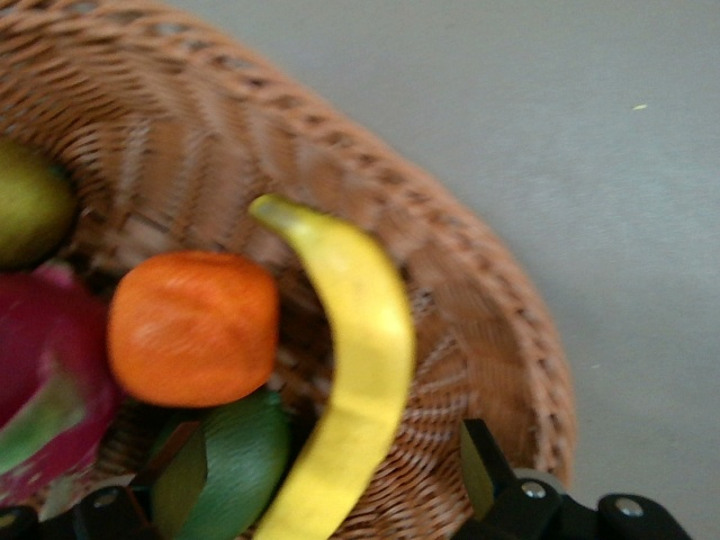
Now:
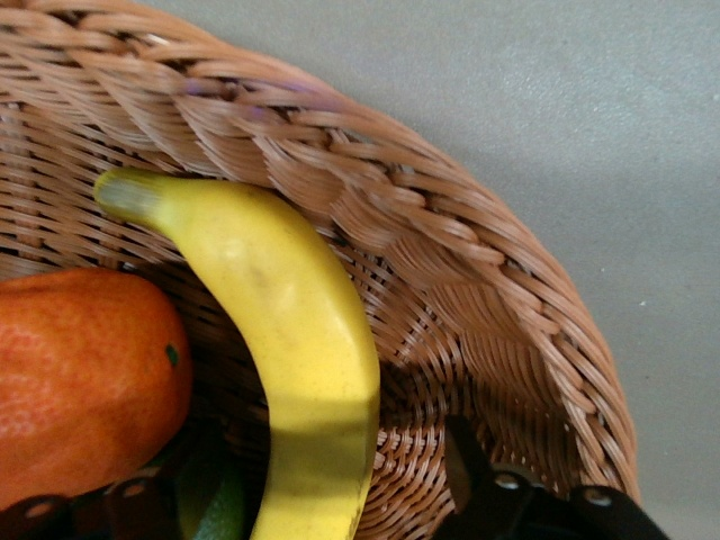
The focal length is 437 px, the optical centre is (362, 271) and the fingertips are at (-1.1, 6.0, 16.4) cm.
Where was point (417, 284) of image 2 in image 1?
[450, 316]
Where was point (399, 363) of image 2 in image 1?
[422, 371]
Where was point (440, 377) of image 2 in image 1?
[447, 387]
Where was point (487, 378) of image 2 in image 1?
[481, 393]
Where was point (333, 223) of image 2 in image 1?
[406, 263]
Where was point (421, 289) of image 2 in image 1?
[451, 321]
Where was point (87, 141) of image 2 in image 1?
[249, 167]
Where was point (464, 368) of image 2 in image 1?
[466, 384]
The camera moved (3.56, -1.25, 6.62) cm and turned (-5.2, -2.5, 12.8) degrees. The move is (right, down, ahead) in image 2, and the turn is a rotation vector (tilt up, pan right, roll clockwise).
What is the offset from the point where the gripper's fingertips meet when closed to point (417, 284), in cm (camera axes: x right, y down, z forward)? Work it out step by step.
Match in image 1: (450, 316)
Lens distortion: small
With the camera's turn undone = (450, 316) rotated by (5.2, 2.5, -12.8) degrees = (473, 254)
Parallax in x = 473 − 417 = 56 px
Pixels from centre = 473 − 362 = 111 px
Depth = (focal length × move right − pixels from centre × move ahead) ÷ parallax = (437 × 3.56 − 111 × 6.62) ÷ 56 = (1555.72 − 734.82) ÷ 56 = 820.9 ÷ 56 = 14.7 cm
Right of the camera = (x − centre x) × depth ÷ focal length = (417 − 362) × 14.7 ÷ 437 = 1.9 cm
Down from the camera = (y − centre y) × depth ÷ focal length = (284 − 271) × 14.7 ÷ 437 = 0.4 cm
Offset = (right, down, depth) − fingertips = (1.9, 0.4, 14.7) − (-1.1, 6.0, 16.4) = (3.0, -5.6, -1.7) cm
Between the fingers? no
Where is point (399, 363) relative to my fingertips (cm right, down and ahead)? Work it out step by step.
Match in image 1: (422, 371)
Lens distortion: small
With the camera's turn undone = (422, 371) rotated by (5.2, 2.5, -12.8) degrees = (457, 313)
Parallax in x = 457 − 399 = 58 px
Pixels from centre = 457 − 362 = 95 px
Depth = (focal length × move right − pixels from centre × move ahead) ÷ parallax = (437 × 3.56 − 95 × 6.62) ÷ 58 = (1555.72 − 628.9) ÷ 58 = 926.82 ÷ 58 = 16.0 cm
Right of the camera = (x − centre x) × depth ÷ focal length = (399 − 362) × 16.0 ÷ 437 = 1.4 cm
Down from the camera = (y − centre y) × depth ÷ focal length = (363 − 271) × 16.0 ÷ 437 = 3.4 cm
Offset = (right, down, depth) − fingertips = (1.4, 3.4, 16.0) − (-1.1, 6.0, 16.4) = (2.5, -2.6, -0.4) cm
Between the fingers? no
